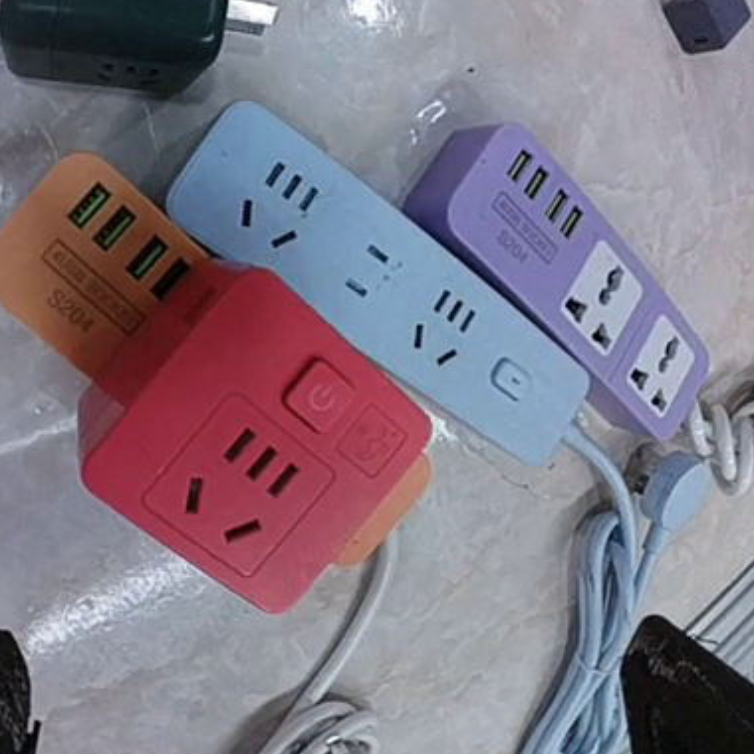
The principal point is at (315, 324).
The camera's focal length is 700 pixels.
Position of the orange socket strip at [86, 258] w.r.t. the fingertips, camera axes x forward, y left, z up, in m.
(0.090, 0.064, 0.069)
The camera defines the axes x forward, y left, z up. What's the position of the red cube adapter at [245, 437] relative to it in m?
(0.144, 0.015, -0.023)
